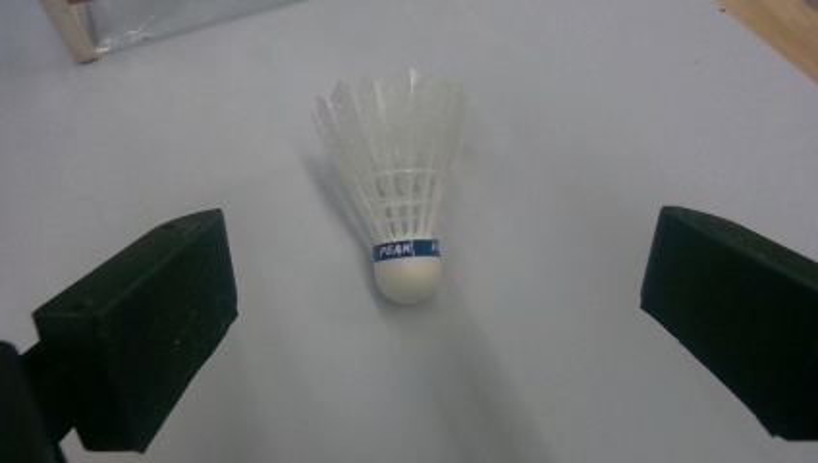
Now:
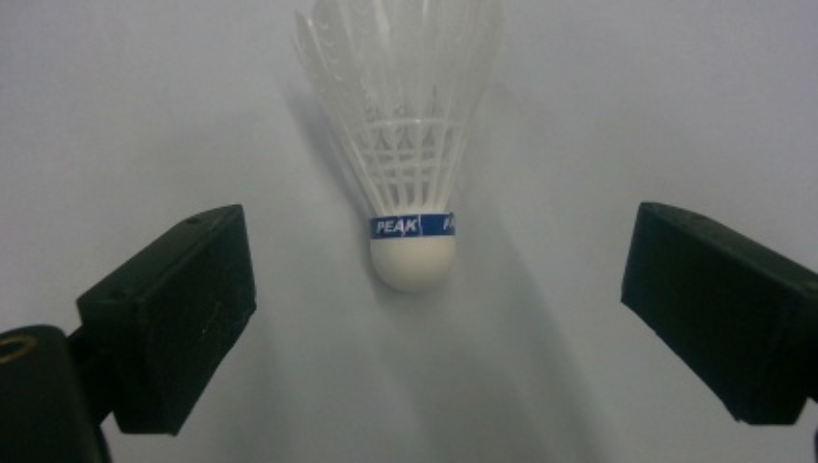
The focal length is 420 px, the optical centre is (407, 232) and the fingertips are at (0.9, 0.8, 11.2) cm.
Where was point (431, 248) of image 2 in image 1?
[422, 265]
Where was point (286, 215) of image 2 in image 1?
[302, 249]
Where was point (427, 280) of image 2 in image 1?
[420, 292]
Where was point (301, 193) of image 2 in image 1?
[315, 233]
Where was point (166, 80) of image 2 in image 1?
[204, 147]
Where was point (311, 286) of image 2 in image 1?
[325, 305]
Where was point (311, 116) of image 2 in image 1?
[322, 173]
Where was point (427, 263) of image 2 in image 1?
[419, 278]
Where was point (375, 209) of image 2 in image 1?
[376, 241]
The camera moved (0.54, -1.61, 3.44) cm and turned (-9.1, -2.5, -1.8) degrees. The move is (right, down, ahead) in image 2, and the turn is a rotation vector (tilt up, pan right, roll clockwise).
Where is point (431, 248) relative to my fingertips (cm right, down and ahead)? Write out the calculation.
In image 1: (422, 265)
Lens distortion: small
Corrected for the turn = (422, 265) rotated by (9.1, 2.5, 1.8) degrees = (440, 199)
Disparity in y = 199 − 248 = -49 px
Pixels from centre = 199 − 232 = -33 px
Depth = (focal length × move down − pixels from centre × move ahead) / disparity = (420 × (-1.61) − (-33) × 3.44) / (-49) = (-676.2 − (-113.52)) / (-49) = -562.68 / (-49) = 11.5 cm
Right of the camera = (x − centre x) × depth / focal length = (431 − 407) × 11.5 / 420 = 0.7 cm
Down from the camera = (y − centre y) × depth / focal length = (248 − 232) × 11.5 / 420 = 0.4 cm
From the fingertips = (right, down, depth) − fingertips = (0.7, 0.4, 11.5) − (0.9, 0.8, 11.2) = (-0.2, -0.4, 0.3) cm
Is that point where the fingertips would close? yes
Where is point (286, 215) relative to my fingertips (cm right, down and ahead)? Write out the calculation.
In image 1: (302, 249)
Lens distortion: small
Corrected for the turn = (302, 249) rotated by (9.1, 2.5, 1.8) degrees = (321, 179)
Disparity in y = 179 − 215 = -36 px
Pixels from centre = 179 − 232 = -53 px
Depth = (focal length × move down − pixels from centre × move ahead) / disparity = (420 × (-1.61) − (-53) × 3.44) / (-36) = (-676.2 − (-182.32)) / (-36) = -493.88 / (-36) = 13.7 cm
Right of the camera = (x − centre x) × depth / focal length = (286 − 407) × 13.7 / 420 = -3.9 cm
Down from the camera = (y − centre y) × depth / focal length = (215 − 232) × 13.7 / 420 = -0.6 cm
From the fingertips = (right, down, depth) − fingertips = (-3.9, -0.6, 13.7) − (0.9, 0.8, 11.2) = (-4.8, -1.4, 2.5) cm
Is that point where the fingertips would close? no
